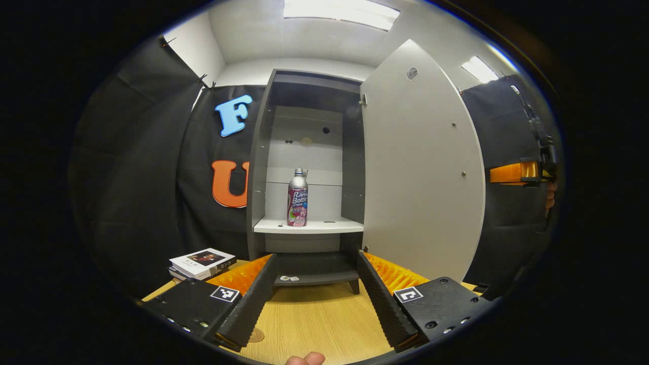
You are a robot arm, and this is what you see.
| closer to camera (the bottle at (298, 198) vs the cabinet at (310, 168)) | bottle |
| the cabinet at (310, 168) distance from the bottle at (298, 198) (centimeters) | 29 |
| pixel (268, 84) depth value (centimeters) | 44 |
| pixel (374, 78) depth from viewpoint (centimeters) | 44 |
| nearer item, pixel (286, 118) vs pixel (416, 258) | pixel (416, 258) |
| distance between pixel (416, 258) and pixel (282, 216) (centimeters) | 55 |
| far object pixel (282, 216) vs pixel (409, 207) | pixel (282, 216) |
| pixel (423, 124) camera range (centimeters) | 27 |
